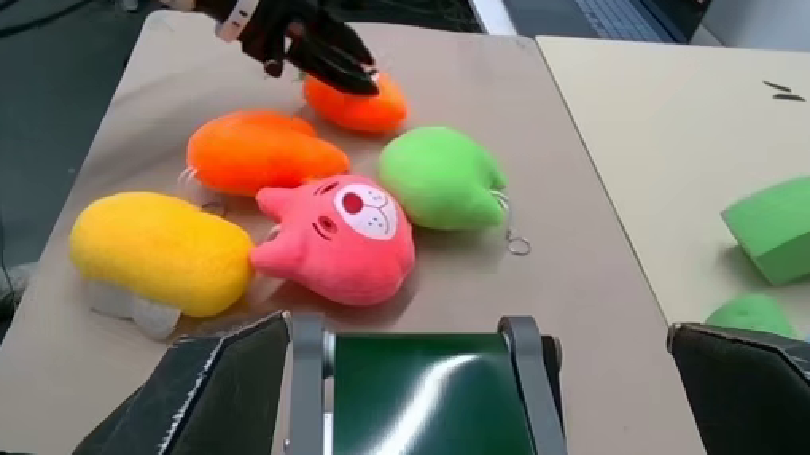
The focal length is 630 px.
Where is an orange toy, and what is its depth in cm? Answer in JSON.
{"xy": [379, 112], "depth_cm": 47.4}
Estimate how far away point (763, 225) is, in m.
0.41
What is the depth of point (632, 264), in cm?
42.7
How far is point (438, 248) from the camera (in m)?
0.41
